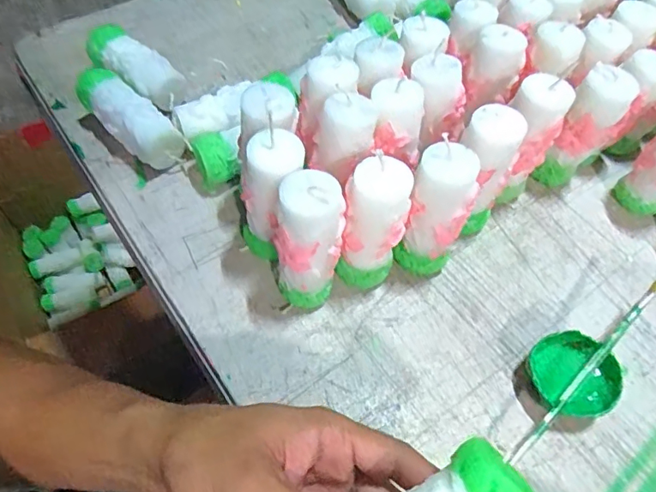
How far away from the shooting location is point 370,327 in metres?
0.366

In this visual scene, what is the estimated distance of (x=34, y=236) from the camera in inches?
46.63

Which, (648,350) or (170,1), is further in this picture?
(170,1)

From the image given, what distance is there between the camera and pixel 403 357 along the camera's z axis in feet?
1.173

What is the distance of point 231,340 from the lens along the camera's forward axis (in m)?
0.359

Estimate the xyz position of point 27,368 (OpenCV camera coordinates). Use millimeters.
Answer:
(-196, 80, 326)

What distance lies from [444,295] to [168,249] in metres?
0.216

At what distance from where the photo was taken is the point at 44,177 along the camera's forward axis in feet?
3.782

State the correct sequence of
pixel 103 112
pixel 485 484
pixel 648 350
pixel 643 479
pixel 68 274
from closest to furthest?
pixel 485 484, pixel 643 479, pixel 648 350, pixel 103 112, pixel 68 274

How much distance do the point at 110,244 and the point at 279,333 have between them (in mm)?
990

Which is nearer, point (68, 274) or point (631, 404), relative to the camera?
point (631, 404)

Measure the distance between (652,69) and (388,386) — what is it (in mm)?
319

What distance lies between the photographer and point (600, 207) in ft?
1.464

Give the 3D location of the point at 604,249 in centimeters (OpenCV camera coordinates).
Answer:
(22.3, 0.3, 42.0)

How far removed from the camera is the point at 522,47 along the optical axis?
39.8 centimetres

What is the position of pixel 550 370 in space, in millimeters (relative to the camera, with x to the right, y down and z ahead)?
(148, 83, 345)

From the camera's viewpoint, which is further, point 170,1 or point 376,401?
point 170,1

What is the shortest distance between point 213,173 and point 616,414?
33.6cm

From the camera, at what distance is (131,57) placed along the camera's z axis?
458mm

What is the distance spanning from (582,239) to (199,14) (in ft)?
1.565

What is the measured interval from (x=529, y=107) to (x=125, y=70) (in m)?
0.351

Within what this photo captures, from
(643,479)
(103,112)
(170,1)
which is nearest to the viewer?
(643,479)

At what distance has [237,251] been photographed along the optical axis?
0.395 metres
